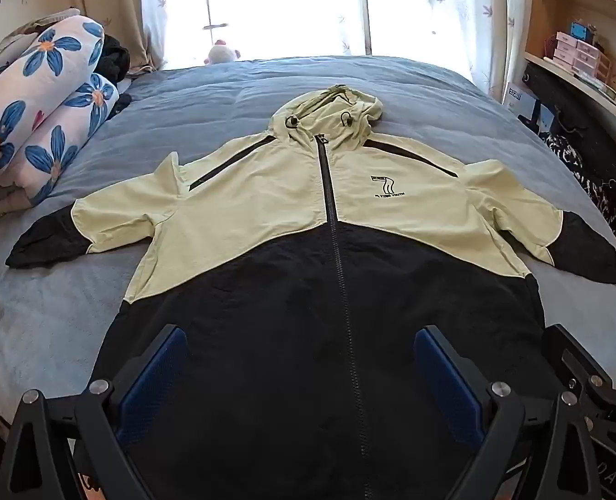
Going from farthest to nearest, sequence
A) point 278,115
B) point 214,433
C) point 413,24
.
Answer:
point 413,24, point 278,115, point 214,433

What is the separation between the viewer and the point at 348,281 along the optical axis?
12.74 inches

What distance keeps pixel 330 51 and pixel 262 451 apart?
1468 mm

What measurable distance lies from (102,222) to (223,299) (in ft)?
0.974

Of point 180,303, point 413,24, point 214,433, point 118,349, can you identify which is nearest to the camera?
point 214,433

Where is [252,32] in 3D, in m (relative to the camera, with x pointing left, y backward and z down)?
(0.262, -1.064, -1.075)

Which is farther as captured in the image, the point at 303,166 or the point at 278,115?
the point at 278,115

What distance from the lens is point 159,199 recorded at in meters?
0.424

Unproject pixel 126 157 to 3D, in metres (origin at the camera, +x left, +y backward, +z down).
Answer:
(0.435, -0.552, -0.224)

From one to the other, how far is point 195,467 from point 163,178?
46.5 centimetres

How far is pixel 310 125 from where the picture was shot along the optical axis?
56.9 centimetres

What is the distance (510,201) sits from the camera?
16.89 inches

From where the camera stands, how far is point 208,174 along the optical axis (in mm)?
474

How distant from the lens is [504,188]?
17.42 inches

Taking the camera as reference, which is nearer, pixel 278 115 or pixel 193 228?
pixel 193 228

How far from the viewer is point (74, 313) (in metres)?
0.277

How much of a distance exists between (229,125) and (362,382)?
0.617m

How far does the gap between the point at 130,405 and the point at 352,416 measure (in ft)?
0.674

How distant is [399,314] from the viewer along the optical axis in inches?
11.24

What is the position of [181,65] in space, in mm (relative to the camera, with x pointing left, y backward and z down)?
(645, -1126, -962)

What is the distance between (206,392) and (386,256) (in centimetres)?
25.6

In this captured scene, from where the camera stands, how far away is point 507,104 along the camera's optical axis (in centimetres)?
107.8

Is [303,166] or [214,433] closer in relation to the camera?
[214,433]
